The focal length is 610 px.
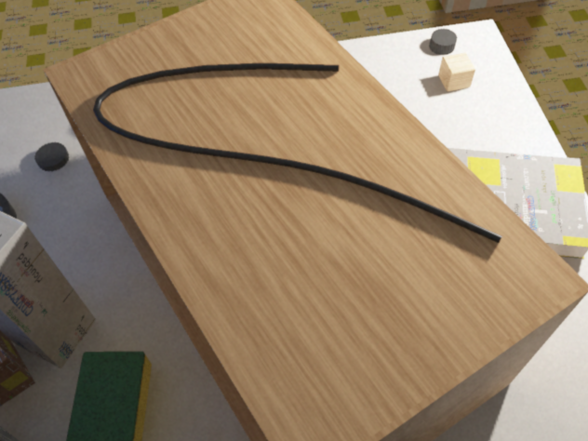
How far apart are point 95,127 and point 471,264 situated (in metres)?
0.386

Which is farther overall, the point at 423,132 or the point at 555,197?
the point at 555,197

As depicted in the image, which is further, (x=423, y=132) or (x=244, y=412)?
(x=244, y=412)

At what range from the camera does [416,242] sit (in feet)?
1.739

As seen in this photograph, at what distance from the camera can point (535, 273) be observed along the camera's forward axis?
51.1cm

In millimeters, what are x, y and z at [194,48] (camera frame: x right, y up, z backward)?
(-109, 189, -672)

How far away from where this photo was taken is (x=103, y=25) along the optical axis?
2.406 metres

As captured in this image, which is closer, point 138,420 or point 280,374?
point 280,374

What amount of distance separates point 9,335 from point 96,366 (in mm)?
111

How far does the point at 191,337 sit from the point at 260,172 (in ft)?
0.866

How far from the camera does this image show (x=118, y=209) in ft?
2.765

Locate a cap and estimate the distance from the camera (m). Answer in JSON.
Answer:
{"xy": [51, 156], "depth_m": 0.889}

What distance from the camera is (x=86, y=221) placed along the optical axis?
2.754 feet

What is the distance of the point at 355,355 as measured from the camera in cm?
47.6

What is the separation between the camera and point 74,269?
31.47 inches

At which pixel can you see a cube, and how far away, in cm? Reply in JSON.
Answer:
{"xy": [456, 72], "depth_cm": 92.3}

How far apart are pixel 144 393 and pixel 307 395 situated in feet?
0.982

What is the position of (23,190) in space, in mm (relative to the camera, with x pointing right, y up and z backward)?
(-387, 43, -872)

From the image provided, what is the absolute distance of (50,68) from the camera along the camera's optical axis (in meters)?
0.660
